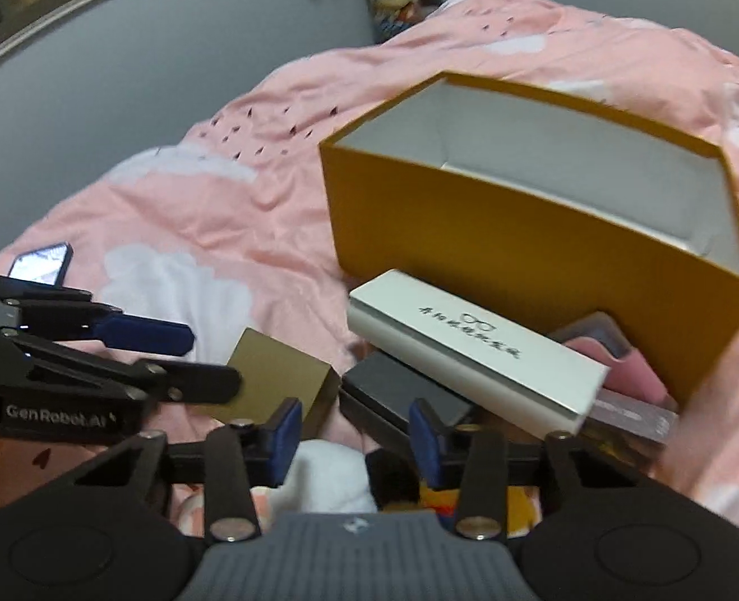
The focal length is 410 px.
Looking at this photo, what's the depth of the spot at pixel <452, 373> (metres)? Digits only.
0.223
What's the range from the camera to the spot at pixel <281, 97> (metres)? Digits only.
0.631
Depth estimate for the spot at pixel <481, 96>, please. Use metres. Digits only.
0.394
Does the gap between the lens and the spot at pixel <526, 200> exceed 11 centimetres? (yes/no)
Yes.
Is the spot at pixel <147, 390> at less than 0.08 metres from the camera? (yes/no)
No.
